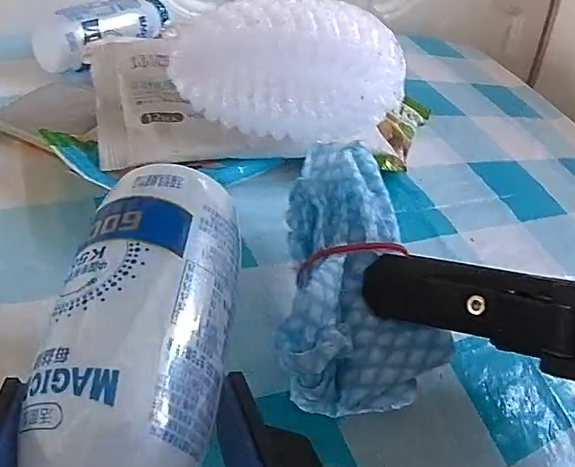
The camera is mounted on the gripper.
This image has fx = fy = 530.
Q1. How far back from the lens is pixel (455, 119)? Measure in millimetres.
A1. Somewhere near 371 mm.

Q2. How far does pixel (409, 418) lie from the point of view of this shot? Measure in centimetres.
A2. Depth: 17.3 cm.

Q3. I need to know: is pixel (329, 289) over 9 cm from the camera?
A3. Yes

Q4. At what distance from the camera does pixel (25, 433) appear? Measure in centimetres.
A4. Estimated at 8.5 cm.

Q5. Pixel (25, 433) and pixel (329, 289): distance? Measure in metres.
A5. Straight line: 0.099 m.

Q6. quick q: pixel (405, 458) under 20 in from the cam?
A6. Yes

